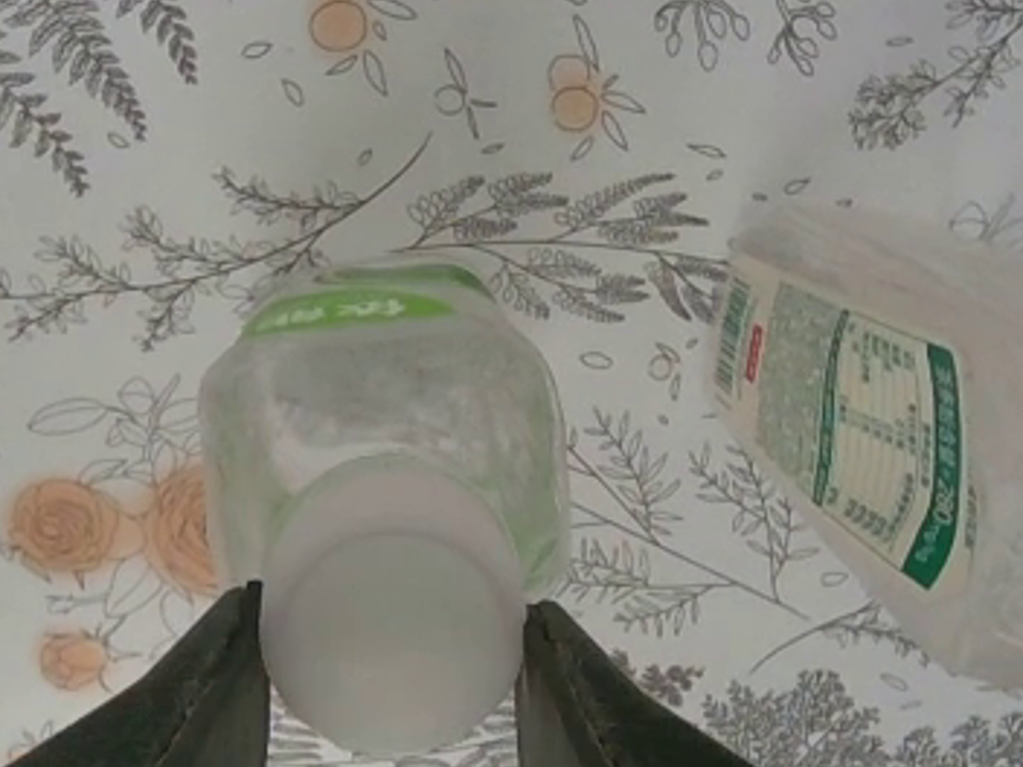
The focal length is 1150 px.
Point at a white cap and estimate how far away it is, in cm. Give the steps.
Position in the image: (393, 602)
Edges: (393, 460), (393, 753)
Apparent size = 753 - 460 = 293 px
True size ≈ 3.5 cm
Depth = focal length × true size / apparent size = 1150 × 3.5 / 293 = 13.7 cm
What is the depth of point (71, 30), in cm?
26.0
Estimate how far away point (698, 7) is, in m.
0.26
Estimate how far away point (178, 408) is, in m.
0.29
